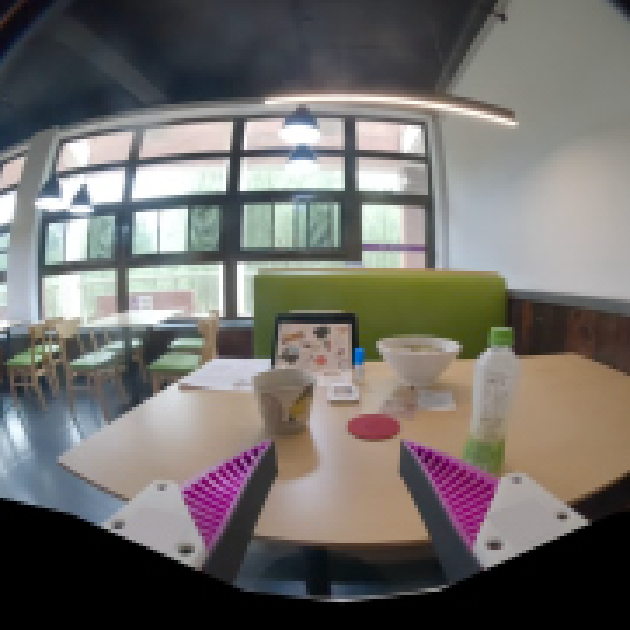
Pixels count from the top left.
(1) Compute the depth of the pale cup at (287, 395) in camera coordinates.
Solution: 45.1 centimeters
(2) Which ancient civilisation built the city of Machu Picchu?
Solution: The Inca civilisation.
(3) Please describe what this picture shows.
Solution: The picture shows a two-fingered gripper with magenta ribbed inner surfaces facing a light wooden table that holds several items, in a room with green seating and large windows.
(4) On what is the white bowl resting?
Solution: The white bowl is resting on the wooden table.
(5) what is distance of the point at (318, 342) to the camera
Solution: 89.1 centimeters
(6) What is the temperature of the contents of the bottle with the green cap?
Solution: Cannot be determined from the photo.
